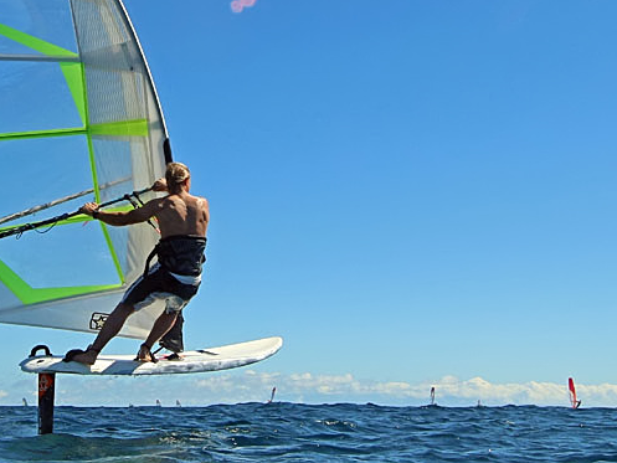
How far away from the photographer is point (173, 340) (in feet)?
37.7

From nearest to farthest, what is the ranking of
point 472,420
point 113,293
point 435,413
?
1. point 113,293
2. point 472,420
3. point 435,413

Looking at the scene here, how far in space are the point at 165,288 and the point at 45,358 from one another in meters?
2.40

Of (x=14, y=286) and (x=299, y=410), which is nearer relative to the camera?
(x=14, y=286)

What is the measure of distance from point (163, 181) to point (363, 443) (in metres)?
6.84

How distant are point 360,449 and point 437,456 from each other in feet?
3.85

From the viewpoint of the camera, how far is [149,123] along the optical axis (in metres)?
11.6

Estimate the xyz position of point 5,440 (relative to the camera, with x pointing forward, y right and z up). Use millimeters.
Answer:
(13122, -4681, -3222)

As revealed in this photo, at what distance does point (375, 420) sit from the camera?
86.4 feet

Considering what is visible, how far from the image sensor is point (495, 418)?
31.7m

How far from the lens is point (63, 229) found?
38.1 ft

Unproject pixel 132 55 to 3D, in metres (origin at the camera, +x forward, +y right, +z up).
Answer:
(11.45, -2.36, 2.35)

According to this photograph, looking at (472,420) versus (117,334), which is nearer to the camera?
(117,334)

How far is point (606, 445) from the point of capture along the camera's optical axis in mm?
17221

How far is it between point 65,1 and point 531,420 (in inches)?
965

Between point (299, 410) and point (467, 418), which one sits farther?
point (299, 410)

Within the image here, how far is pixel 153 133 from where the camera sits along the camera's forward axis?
11632 mm

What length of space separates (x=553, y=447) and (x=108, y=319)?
373 inches

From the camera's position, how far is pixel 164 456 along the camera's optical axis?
10.4 meters

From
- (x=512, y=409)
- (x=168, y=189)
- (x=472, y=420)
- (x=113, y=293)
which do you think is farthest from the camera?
(x=512, y=409)

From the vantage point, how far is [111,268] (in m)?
12.1

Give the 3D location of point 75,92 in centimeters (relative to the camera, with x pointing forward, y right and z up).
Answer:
(1150, -314, 186)

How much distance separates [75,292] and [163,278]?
246 cm
